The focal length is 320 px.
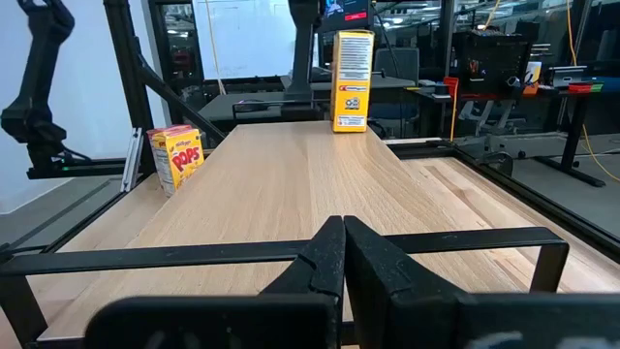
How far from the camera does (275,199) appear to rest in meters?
0.240

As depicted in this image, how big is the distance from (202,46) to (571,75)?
333.9 centimetres

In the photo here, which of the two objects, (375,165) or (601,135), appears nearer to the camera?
(375,165)

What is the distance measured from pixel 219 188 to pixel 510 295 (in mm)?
246

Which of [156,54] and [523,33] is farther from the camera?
[156,54]

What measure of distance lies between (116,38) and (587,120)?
13.830 feet

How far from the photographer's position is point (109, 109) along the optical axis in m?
3.251

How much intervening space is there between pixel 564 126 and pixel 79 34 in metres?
5.039

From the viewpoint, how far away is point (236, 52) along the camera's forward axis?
10.479 ft

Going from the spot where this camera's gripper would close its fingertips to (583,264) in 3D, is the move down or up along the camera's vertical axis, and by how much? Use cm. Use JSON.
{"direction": "down", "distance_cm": 8.9}

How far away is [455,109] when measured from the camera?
8.370ft

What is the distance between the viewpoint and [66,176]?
0.747 metres

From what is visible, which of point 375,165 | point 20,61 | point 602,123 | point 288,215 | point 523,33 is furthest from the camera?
point 602,123

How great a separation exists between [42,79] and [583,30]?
4632 millimetres

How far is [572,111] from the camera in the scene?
3.193 m

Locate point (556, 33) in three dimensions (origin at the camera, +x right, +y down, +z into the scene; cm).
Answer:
(268.1, -155.7, 340.4)

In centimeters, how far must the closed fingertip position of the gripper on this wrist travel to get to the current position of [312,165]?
20.3

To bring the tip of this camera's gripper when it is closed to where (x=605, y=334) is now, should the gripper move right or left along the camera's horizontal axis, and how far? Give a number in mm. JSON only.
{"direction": "right", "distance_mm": 22}

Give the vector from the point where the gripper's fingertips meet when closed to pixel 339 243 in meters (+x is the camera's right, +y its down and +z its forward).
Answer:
(-0.004, -0.001, -0.028)

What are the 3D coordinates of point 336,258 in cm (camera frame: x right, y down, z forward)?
(0.6, 1.9, 7.3)

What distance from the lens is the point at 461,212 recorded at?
50.3 cm

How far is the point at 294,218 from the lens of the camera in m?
0.211

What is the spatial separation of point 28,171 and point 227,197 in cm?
78.7

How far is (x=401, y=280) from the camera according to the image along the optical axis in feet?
0.203

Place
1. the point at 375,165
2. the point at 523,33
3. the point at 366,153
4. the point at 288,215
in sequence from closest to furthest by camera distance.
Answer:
the point at 288,215, the point at 375,165, the point at 366,153, the point at 523,33

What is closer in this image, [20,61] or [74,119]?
[20,61]

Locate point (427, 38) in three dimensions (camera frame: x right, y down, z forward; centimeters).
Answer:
(133.6, -158.8, 361.0)
